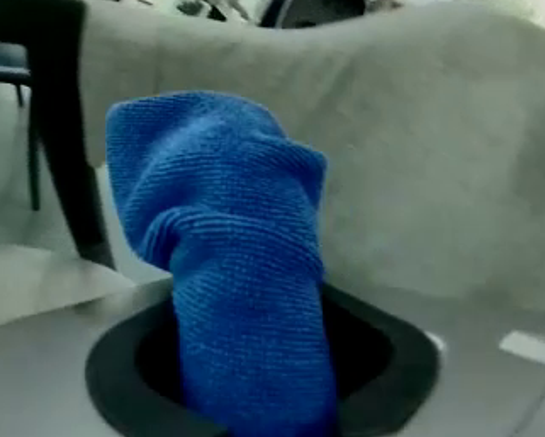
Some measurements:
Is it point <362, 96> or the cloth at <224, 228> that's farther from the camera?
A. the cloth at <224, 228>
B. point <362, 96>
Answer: B. point <362, 96>
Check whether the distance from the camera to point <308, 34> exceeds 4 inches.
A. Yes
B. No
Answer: A. Yes
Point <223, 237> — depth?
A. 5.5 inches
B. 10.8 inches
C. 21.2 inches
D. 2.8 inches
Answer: D. 2.8 inches
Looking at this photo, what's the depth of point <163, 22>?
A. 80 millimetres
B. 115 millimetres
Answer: B. 115 millimetres
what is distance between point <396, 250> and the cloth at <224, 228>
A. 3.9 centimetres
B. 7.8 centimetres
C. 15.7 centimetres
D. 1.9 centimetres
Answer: C. 15.7 centimetres
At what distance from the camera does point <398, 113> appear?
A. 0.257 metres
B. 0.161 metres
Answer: B. 0.161 metres
